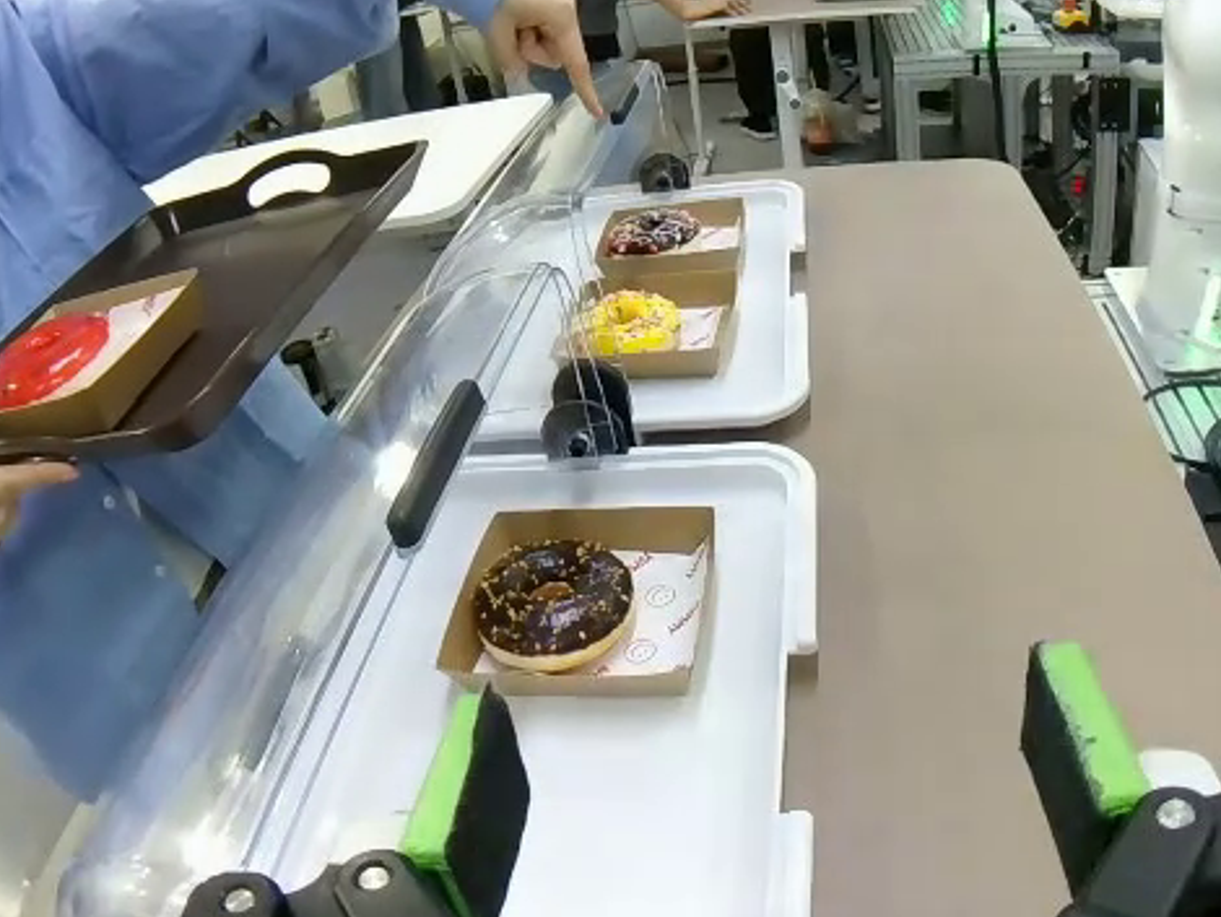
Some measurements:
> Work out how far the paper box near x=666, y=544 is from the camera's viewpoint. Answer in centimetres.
It's about 57.2 cm away.
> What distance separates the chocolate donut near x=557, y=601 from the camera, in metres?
Maybe 0.522 m.
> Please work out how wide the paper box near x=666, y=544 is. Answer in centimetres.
14.5 cm, roughly.
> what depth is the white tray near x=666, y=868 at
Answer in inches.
Roughly 15.7 in.
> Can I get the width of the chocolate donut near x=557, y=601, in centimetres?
Approximately 8.9 cm.
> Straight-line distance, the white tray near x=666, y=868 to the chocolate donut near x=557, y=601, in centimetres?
About 17.3 cm, straight-line.
